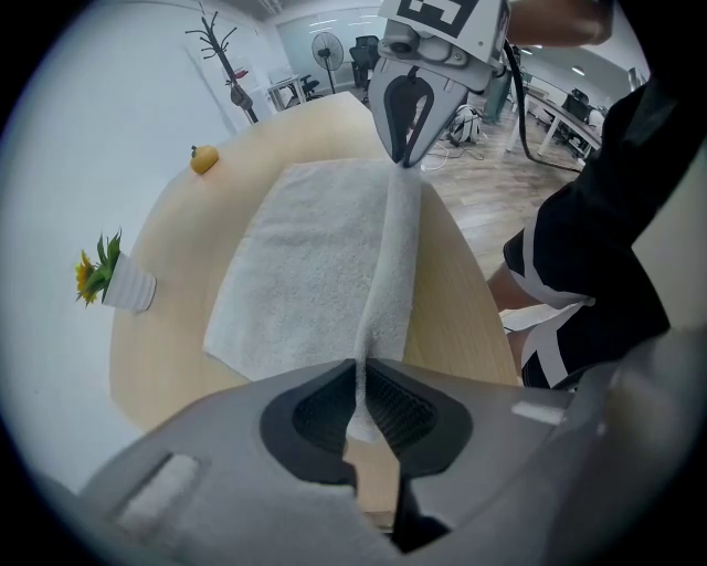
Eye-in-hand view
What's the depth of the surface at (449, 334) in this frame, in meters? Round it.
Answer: around 0.12 meters
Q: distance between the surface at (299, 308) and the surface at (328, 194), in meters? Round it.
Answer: around 0.15 meters
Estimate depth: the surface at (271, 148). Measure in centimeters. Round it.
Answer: around 31 centimeters
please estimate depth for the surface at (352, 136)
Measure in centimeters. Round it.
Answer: around 26 centimeters
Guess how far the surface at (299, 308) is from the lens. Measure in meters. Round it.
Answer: around 0.15 meters
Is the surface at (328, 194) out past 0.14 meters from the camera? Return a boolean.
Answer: true
